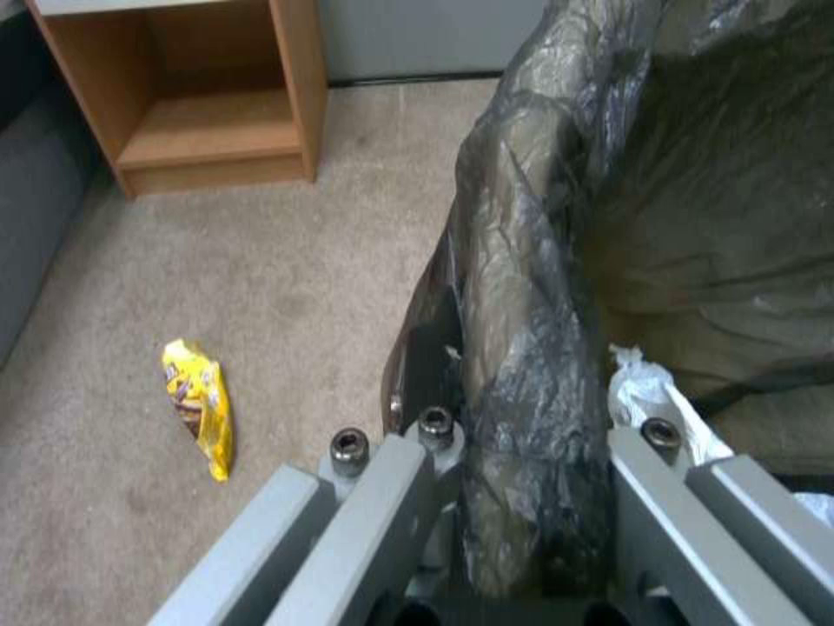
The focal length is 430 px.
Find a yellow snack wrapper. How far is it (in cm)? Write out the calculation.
Location: (195, 385)
Opposite edges: (179, 415), (228, 403)
Apparent size = √((228 − 179)² + (415 − 403)²) = 50 px
Actual size ≈ 7.2 cm
Distance = focal length × actual size / apparent size = 430 × 7.2 / 50 = 61.9 cm
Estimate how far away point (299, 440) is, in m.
0.589
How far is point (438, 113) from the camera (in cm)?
100.5
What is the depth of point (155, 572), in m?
0.510
